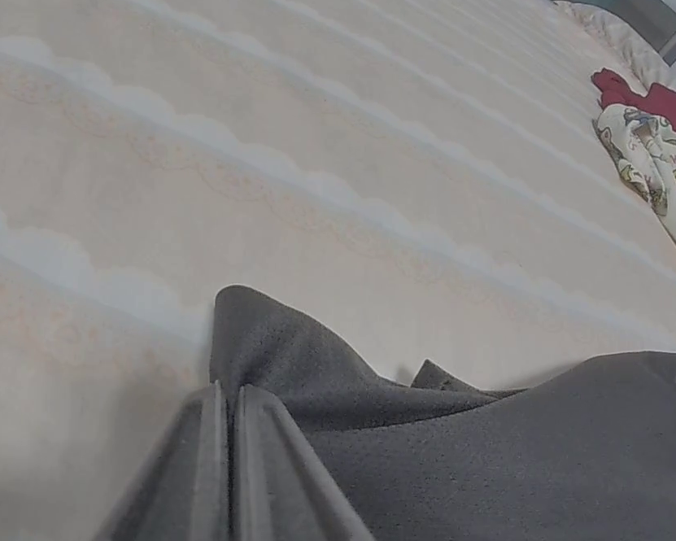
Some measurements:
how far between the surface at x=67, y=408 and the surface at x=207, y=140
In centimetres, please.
11.0 cm
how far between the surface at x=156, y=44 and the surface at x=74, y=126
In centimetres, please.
6.9 cm
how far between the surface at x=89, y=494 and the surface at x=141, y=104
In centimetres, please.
13.6 cm
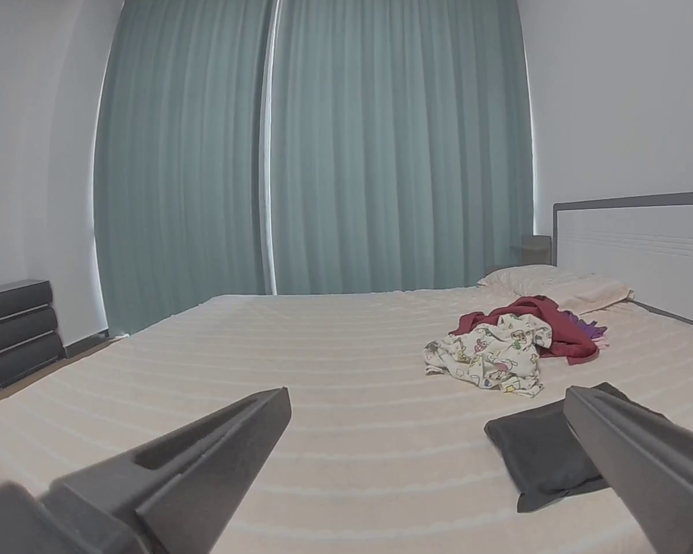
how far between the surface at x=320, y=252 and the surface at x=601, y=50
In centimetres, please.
192.5 cm
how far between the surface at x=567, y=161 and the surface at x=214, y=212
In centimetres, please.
221.1 cm
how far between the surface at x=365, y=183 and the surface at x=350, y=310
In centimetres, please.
89.2 cm
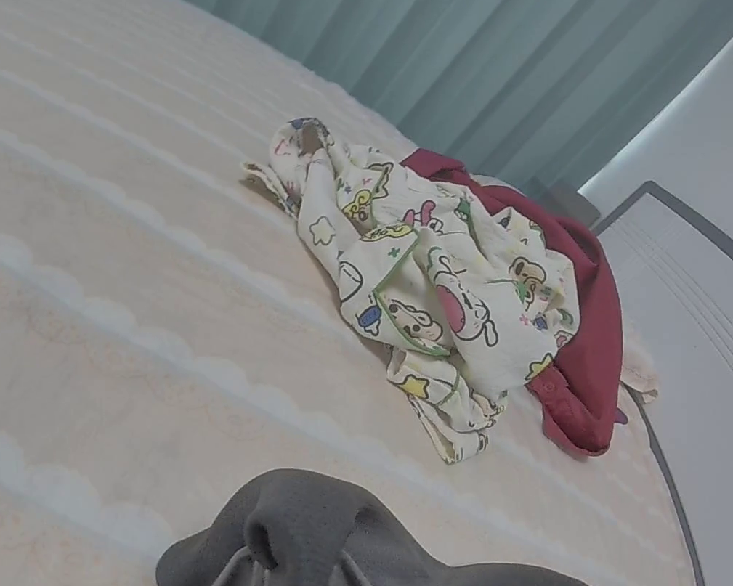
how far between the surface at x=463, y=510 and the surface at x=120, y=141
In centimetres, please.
33.9 cm
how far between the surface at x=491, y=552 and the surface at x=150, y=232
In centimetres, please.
27.6 cm
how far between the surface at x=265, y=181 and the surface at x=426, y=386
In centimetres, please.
19.4 cm
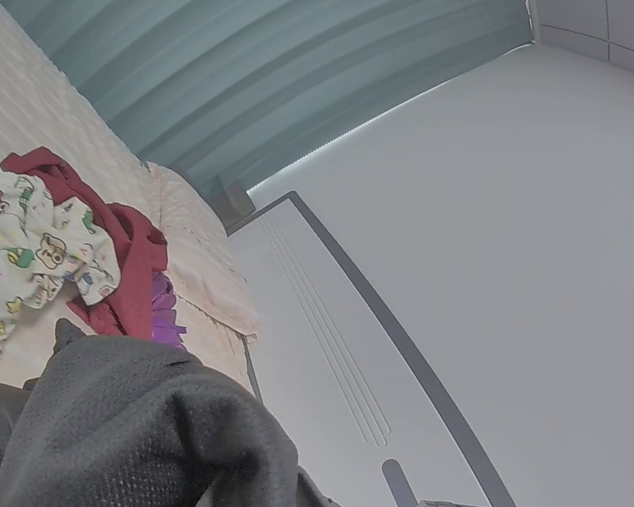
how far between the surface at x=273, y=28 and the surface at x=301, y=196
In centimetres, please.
80.0 cm
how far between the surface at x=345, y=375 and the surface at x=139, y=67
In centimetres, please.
147.0 cm
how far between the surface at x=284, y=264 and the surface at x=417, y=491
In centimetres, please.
82.5 cm
